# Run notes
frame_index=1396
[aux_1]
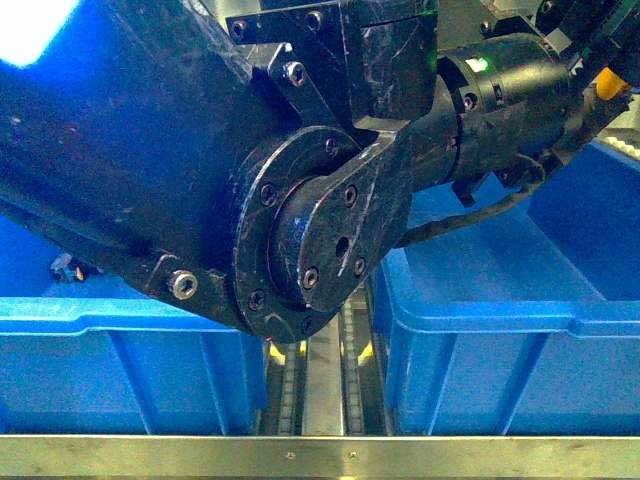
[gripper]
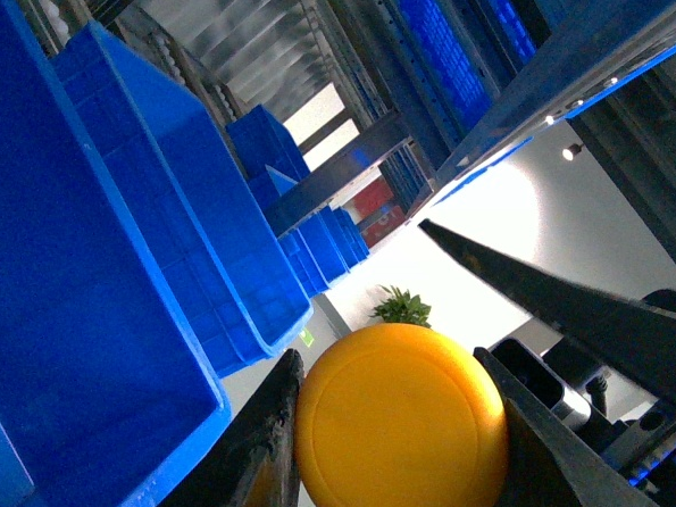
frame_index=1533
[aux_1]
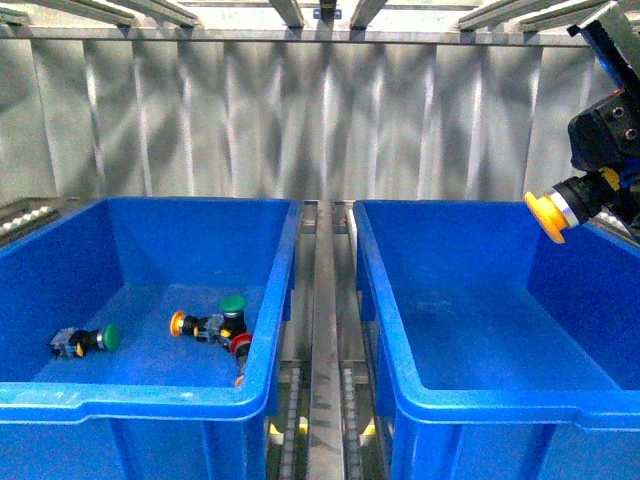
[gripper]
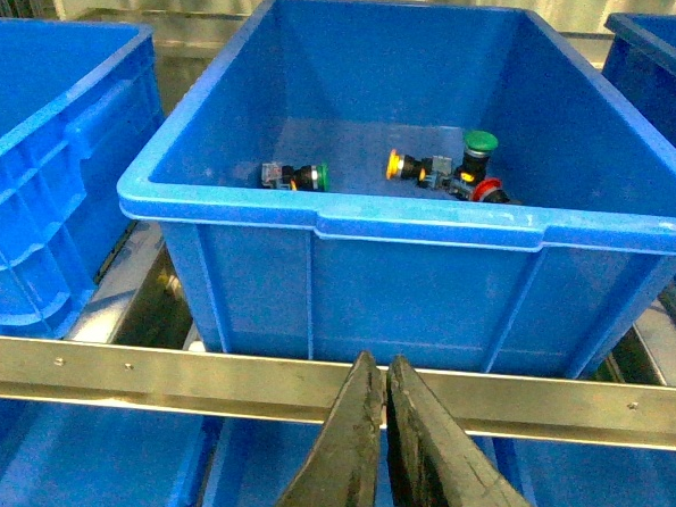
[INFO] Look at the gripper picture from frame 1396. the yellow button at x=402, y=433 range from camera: 7.6 centimeters.
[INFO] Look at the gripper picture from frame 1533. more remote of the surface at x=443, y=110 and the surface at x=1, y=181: The surface at x=443, y=110.
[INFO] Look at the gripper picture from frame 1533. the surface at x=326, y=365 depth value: 31.3 centimeters.
